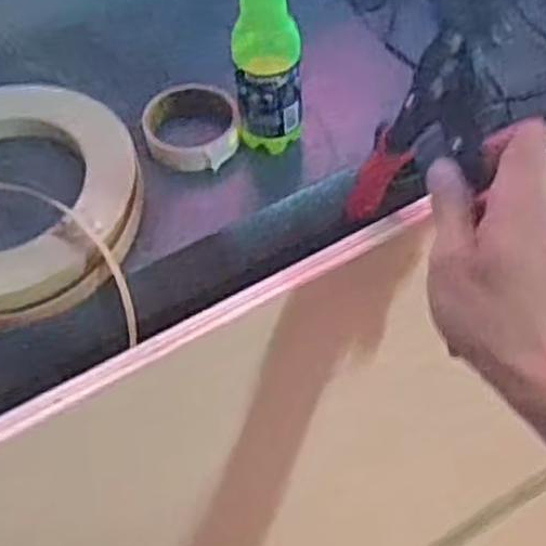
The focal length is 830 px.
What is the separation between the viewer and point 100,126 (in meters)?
0.755

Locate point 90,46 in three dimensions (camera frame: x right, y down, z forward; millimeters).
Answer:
(-253, -313, 1187)

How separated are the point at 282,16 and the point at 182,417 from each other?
411mm

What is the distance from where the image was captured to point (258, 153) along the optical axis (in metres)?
0.771

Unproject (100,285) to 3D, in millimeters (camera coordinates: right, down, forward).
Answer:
(-136, 11, 661)

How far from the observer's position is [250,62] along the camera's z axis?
688mm

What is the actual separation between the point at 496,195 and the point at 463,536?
490mm

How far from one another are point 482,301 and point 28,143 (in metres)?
0.476

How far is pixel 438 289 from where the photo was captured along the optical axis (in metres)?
0.430

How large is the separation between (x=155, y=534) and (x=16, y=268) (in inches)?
13.34

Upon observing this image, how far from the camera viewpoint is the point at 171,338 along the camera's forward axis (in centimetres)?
49.5

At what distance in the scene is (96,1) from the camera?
1.172 metres

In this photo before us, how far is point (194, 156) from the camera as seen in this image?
0.739 metres

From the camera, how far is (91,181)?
2.341 feet

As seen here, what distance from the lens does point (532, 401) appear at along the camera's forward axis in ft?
1.324

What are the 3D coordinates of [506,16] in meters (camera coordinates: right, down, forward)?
(0.235, -0.256, 0.848)
